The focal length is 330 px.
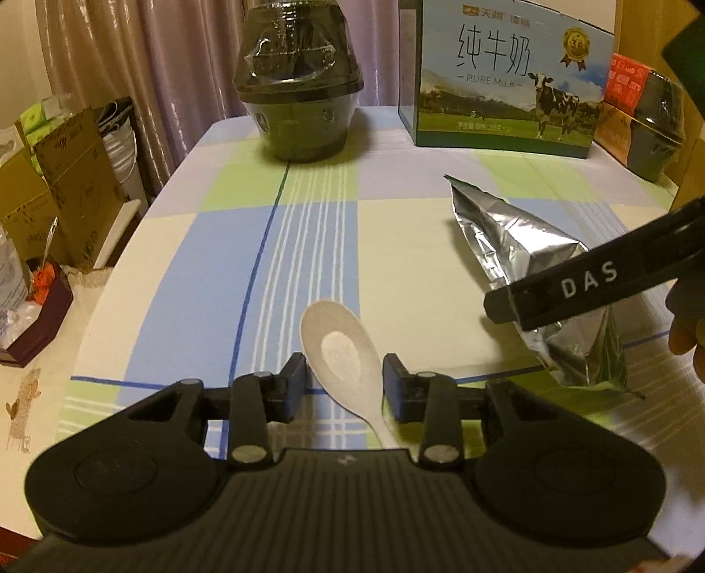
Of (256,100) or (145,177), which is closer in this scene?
(256,100)

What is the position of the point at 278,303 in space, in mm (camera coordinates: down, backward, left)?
(14, -204, 43)

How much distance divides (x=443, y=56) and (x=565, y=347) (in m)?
0.303

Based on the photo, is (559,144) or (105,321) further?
(559,144)

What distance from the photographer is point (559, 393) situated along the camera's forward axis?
0.151 meters

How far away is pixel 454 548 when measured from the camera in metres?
0.036

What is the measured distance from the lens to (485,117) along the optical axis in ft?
1.070

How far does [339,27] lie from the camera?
243 millimetres

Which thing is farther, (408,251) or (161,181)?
(161,181)

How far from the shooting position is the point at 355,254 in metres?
0.233

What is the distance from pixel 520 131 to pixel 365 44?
0.988 meters

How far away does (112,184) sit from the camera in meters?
0.900

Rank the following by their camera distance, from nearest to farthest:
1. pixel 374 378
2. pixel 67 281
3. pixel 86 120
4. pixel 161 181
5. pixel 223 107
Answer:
pixel 374 378, pixel 67 281, pixel 86 120, pixel 223 107, pixel 161 181

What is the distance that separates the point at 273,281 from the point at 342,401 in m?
0.101

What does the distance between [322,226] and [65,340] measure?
2.137 feet

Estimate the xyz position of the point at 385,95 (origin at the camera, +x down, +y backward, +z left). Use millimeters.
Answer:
(-741, -1165, -156)

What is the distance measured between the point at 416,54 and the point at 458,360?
0.299 m

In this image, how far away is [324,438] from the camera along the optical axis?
14.6 cm

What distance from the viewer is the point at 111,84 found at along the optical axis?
965 millimetres

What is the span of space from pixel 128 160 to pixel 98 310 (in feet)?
3.664

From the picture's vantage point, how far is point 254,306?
0.665 feet

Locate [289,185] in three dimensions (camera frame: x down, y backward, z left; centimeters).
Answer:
(-9.1, -30.3, 5.5)

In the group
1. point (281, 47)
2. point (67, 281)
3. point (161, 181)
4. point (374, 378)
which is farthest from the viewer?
point (161, 181)
